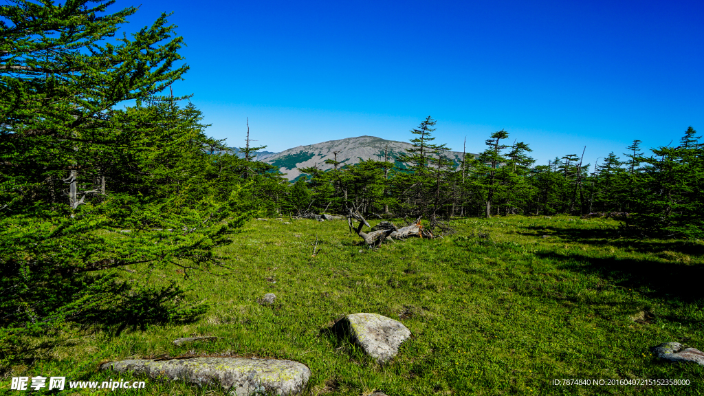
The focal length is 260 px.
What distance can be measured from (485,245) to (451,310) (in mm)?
9483

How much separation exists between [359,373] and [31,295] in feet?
21.3

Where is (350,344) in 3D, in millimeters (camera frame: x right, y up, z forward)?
(-29, -4164, 7375)

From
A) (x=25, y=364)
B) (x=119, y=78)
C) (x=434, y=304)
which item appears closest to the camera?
(x=119, y=78)

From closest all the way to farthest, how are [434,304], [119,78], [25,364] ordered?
[119,78] → [25,364] → [434,304]

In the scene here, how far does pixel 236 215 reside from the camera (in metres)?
5.30

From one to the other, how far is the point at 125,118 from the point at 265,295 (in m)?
8.16

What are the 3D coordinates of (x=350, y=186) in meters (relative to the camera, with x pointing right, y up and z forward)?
(-0.27, 1.80, 41.03)

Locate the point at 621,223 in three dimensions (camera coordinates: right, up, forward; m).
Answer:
(24.48, -2.34, 23.47)

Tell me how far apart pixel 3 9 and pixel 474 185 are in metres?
40.7

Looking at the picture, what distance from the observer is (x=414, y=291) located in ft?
38.2

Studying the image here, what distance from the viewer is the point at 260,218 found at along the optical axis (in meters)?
32.2

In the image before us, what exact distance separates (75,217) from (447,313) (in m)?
10.7

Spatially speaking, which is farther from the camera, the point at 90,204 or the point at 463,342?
the point at 463,342

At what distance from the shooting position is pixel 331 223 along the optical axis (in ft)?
101

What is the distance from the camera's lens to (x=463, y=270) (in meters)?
14.1

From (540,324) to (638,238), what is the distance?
16.8 metres

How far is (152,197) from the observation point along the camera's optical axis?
6.01 meters

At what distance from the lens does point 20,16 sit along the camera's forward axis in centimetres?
398

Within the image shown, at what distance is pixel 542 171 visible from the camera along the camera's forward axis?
2221 inches

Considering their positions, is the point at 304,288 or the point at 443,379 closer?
the point at 443,379

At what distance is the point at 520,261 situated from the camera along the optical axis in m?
14.4
